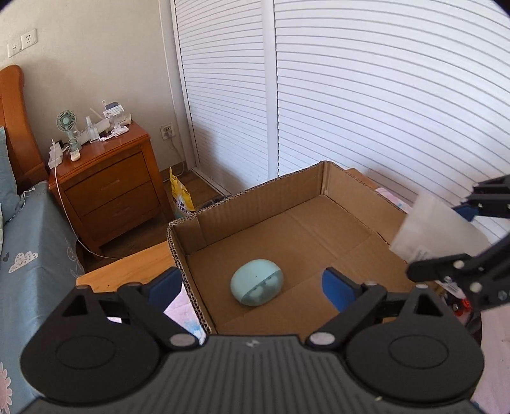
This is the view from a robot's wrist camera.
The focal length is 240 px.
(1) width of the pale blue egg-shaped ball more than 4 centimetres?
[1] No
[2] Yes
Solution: 2
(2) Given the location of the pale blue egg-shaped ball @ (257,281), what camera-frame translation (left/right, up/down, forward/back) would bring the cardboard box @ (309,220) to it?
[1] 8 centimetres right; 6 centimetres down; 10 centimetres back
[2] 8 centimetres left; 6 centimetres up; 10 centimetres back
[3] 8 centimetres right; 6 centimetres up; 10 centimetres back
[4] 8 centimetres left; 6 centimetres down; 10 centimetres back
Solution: 4
